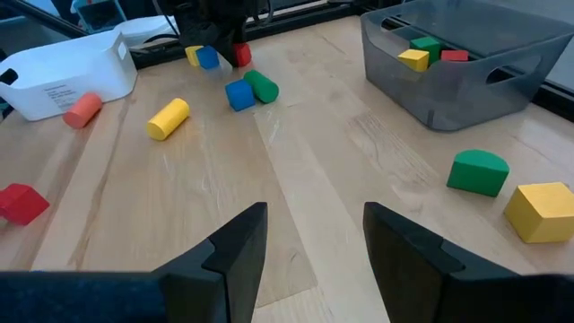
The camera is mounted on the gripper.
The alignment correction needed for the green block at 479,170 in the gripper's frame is 144 mm to the right and 32 mm down.
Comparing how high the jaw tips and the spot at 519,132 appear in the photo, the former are lower.
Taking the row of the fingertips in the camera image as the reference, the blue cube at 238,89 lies above it.
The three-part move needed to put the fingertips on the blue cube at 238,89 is 80 mm to the left, 11 mm up and 312 mm forward.
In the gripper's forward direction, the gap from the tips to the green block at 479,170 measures 121 mm.
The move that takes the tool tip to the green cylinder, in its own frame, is 42 mm to the left, 11 mm up and 316 mm forward.
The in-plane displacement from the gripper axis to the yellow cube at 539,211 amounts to 158 mm to the right and 42 mm down.
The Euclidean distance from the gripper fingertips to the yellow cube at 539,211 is 179 mm.
